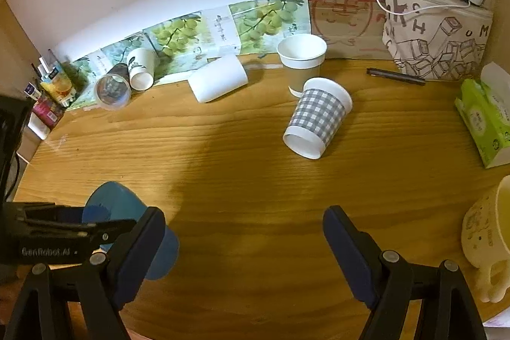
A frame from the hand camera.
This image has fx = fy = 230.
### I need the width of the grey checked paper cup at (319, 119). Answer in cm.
A gripper closing on the grey checked paper cup at (319, 119) needs an opening of about 5.7 centimeters.

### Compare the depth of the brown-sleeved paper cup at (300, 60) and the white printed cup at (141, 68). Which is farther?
Of the pair the brown-sleeved paper cup at (300, 60) and the white printed cup at (141, 68), the one farther out is the white printed cup.

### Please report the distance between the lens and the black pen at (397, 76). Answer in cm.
From the viewpoint of this photo, the black pen at (397, 76) is 32.8 centimeters away.

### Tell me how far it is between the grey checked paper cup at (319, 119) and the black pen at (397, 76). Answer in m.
The estimated distance from the black pen at (397, 76) to the grey checked paper cup at (319, 119) is 0.210 meters.

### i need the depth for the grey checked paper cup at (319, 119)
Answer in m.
The camera sees the grey checked paper cup at (319, 119) at a depth of 0.256 meters.

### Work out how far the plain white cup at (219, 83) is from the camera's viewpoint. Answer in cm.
Looking through the camera, the plain white cup at (219, 83) is about 36.6 centimeters away.

